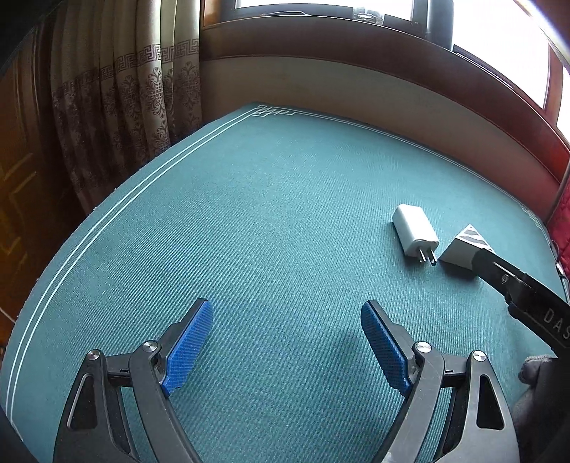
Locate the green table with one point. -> (249,214)
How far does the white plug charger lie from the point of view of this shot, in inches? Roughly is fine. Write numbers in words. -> Six inches.
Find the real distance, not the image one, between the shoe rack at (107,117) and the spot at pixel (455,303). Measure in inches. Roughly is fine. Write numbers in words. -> No shoe rack visible.
